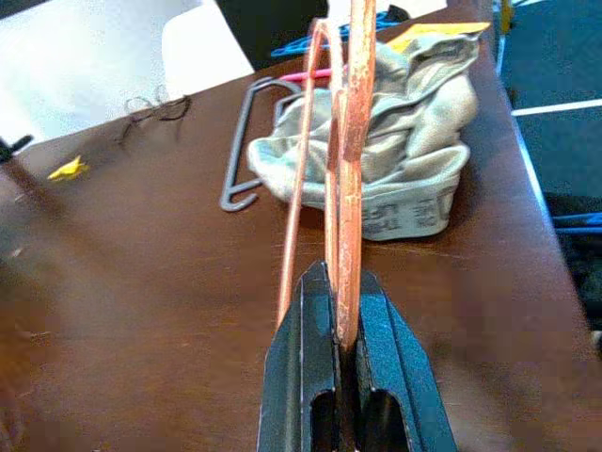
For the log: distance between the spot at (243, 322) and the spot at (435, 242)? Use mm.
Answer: Approximately 139 mm.
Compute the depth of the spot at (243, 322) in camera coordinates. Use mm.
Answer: Approximately 262 mm.
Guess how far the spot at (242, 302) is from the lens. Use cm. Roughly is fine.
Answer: Approximately 27 cm.
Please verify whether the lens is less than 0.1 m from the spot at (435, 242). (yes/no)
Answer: No.
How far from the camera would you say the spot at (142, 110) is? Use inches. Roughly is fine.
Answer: Approximately 32 in.
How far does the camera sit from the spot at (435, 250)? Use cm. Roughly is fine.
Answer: Approximately 25 cm.
